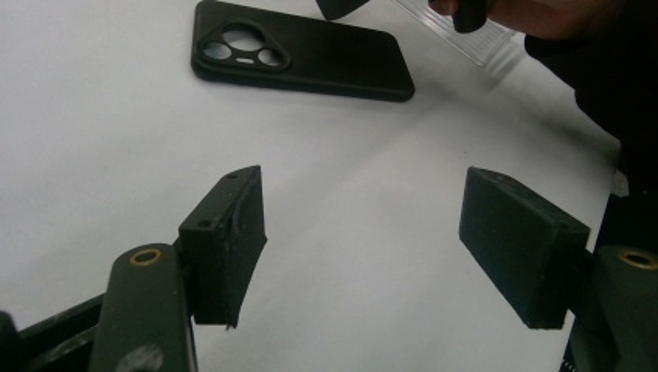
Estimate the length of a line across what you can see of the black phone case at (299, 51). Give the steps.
Real span ≈ 16.0 cm
Edge pixels: (194, 38), (403, 64)
Apparent span = √((403 - 194)² + (64 - 38)²) = 211 px
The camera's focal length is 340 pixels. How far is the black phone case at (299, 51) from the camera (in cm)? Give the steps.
Distance = focal length × real span / apparent span = 340 × 16.0 / 211 = 25.8 cm
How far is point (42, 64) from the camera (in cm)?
19.2
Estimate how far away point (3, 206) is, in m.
0.150
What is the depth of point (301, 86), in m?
0.234
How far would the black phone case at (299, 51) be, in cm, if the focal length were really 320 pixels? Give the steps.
Distance = focal length × real span / apparent span = 320 × 16.0 / 211 = 24.3 cm
